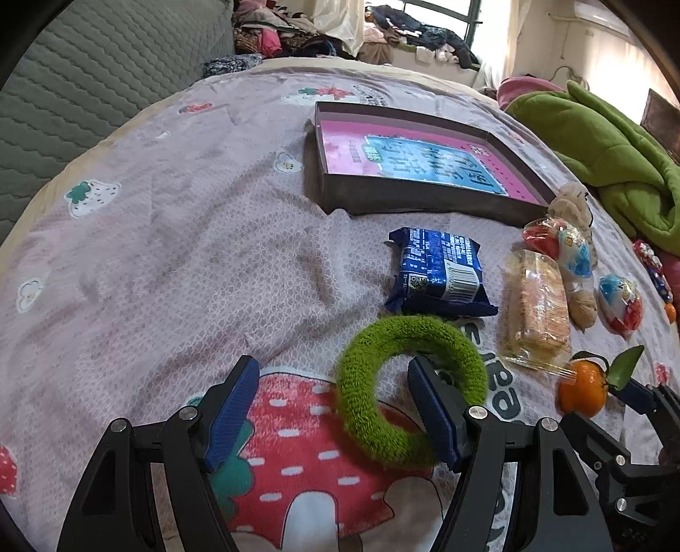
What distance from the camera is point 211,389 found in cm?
8.5

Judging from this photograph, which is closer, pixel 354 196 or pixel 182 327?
pixel 182 327

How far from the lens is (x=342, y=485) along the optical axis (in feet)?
0.29

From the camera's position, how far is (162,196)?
18.9 centimetres

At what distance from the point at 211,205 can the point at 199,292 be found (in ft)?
0.27

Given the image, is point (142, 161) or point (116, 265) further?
point (142, 161)

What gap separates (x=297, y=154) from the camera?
0.24m

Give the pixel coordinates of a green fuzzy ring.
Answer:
(410, 389)

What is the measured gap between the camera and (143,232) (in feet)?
0.54

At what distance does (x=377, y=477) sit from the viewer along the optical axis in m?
0.09

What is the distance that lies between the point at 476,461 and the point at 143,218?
25.8cm

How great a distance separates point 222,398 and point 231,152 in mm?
254

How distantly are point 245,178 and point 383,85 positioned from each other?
0.57 m

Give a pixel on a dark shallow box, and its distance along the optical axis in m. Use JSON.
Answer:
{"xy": [340, 200], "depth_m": 0.196}

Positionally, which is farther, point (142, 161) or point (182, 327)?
point (142, 161)

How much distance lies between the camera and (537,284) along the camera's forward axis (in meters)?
0.13

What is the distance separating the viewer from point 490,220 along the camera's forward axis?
0.22m

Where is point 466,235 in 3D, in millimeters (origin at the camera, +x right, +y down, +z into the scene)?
(110, -47, 198)

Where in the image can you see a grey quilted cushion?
(85, 81)

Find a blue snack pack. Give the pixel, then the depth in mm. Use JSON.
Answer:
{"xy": [440, 272], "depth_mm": 141}

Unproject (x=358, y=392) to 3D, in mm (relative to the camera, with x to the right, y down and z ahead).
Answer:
(9, 41, 100)
